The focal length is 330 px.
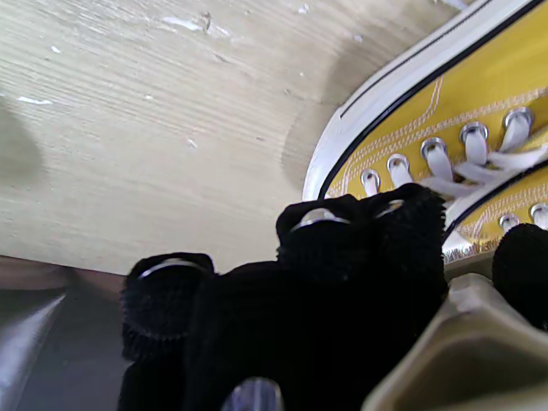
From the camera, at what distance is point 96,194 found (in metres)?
0.267

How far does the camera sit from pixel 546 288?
0.086 m

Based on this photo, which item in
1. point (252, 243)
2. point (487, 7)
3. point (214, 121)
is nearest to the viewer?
point (487, 7)

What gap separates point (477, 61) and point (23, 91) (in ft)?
0.730

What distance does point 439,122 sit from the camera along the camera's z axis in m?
0.130

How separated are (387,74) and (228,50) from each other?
7.6 cm

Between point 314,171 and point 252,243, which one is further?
point 252,243

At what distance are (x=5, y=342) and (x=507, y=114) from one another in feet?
1.450

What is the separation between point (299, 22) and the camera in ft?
0.486

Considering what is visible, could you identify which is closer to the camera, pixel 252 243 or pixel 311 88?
pixel 311 88

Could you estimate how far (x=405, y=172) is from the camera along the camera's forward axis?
5.79 inches

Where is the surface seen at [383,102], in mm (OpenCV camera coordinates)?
(50, -46, 144)

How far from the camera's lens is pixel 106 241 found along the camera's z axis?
32.4 cm

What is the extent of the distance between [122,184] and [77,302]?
204 millimetres

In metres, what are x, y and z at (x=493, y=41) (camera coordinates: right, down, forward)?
(0.080, -0.060, 0.111)

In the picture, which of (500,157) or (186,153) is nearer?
(500,157)

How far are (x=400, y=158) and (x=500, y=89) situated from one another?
47mm

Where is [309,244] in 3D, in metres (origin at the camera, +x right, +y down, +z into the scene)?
(0.010, 0.010, 0.086)

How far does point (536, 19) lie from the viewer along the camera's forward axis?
101 mm

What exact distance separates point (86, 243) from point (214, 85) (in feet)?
0.745

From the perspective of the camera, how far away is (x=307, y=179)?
0.194 meters

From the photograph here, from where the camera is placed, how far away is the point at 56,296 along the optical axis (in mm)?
380

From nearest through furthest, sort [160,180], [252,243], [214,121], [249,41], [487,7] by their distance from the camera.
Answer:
[487,7] < [249,41] < [214,121] < [160,180] < [252,243]
